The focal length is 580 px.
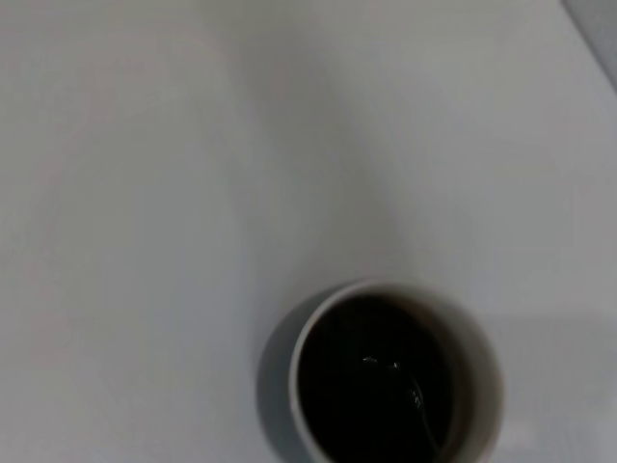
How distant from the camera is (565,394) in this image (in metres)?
0.309

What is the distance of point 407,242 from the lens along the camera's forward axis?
1.034 feet

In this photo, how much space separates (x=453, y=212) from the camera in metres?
0.326

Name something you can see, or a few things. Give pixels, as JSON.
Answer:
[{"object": "cup", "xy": [302, 340]}]

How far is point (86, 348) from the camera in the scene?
271 millimetres

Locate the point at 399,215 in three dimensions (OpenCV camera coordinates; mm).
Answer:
(46, -9, 319)

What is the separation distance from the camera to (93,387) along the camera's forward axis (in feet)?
0.875

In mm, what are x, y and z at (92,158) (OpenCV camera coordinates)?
(-112, -37, 296)

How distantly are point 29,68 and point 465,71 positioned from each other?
0.797 ft

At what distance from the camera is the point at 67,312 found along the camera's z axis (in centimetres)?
27.3

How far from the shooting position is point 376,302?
0.934 feet

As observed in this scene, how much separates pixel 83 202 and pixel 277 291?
4.13 inches

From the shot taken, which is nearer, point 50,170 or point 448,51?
point 50,170

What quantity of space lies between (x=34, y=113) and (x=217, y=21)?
0.110 metres

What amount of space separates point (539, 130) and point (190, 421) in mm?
255

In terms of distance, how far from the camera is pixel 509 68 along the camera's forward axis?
361 mm

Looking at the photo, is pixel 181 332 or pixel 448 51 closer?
pixel 181 332
